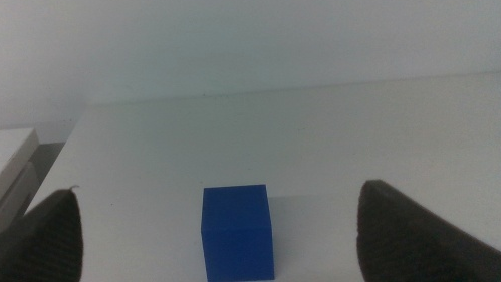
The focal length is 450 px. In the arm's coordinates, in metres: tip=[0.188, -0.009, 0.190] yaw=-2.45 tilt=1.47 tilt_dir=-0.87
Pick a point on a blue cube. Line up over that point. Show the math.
Blue cube: at (235, 222)
Where the gripper would land: below the picture
Gap right in the picture ≈ 0.009 m
Gap up in the picture ≈ 0.151 m
Picture right, in the arm's axes = (cos(yaw), sin(yaw)) = (cos(-2.45), sin(-2.45)) = (-0.770, -0.638)
Picture up, in the arm's axes = (-sin(yaw), cos(yaw)) = (0.638, -0.770)
Move = gap right × picture right + gap up × picture up = 0.009 × (-0.770, -0.638) + 0.151 × (0.638, -0.770) = (0.089, -0.122) m
Goal = tip + move = (0.188, -0.009) + (0.089, -0.122) = (0.277, -0.131) m
Distance to move = √(0.089² + (-0.122)²) = 0.151 m
Lined up before moving (within 0.02 m)? 0.151 ≥ 0.02, so no
